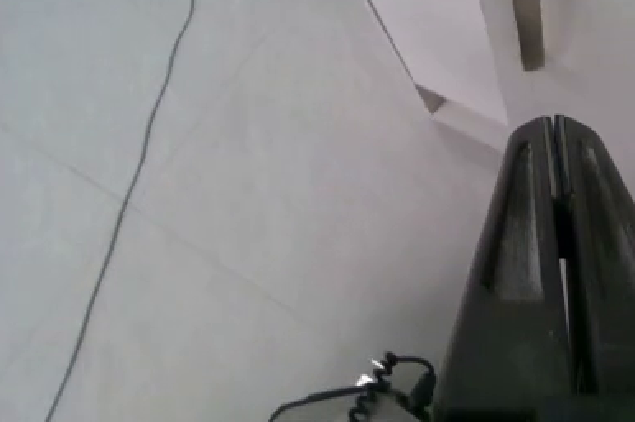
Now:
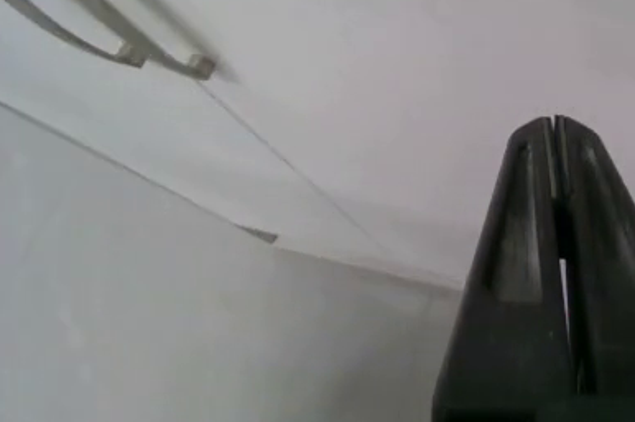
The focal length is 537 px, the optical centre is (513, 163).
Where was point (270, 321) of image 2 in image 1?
[424, 177]
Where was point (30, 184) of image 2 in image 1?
[249, 22]
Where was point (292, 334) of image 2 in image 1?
[440, 192]
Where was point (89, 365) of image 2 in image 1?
[273, 177]
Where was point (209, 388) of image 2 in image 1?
[364, 220]
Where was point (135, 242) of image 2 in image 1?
[324, 87]
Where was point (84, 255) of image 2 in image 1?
[282, 88]
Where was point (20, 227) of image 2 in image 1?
[237, 55]
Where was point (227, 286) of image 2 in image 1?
[393, 140]
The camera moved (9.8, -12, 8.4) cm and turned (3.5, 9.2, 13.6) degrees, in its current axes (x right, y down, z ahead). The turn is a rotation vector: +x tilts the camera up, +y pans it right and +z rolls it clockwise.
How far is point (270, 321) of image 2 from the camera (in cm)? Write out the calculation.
In image 1: (424, 177)
Lens distortion: small
Without the rotation = (424, 177) rotated by (-3.5, -9.2, -13.6) degrees = (342, 243)
Shift in y = 243 - 321 = -78 px
Pixels from centre = 243 - 163 = 80 px
Depth = (focal length · move down - pixels from centre · move ahead) / shift = (537 · (-12) - 80 · 8.4) / (-78) = (-6444 - 672) / (-78) = -7116 / (-78) = 91.2 cm
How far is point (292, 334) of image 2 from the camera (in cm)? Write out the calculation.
In image 1: (440, 192)
Lens distortion: small
Without the rotation = (440, 192) rotated by (-3.5, -9.2, -13.6) degrees = (363, 254)
Shift in y = 254 - 334 = -80 px
Pixels from centre = 254 - 163 = 91 px
Depth = (focal length · move down - pixels from centre · move ahead) / shift = (537 · (-12) - 91 · 8.4) / (-80) = (-6444 - 764.4) / (-80) = -7208.4 / (-80) = 90.1 cm
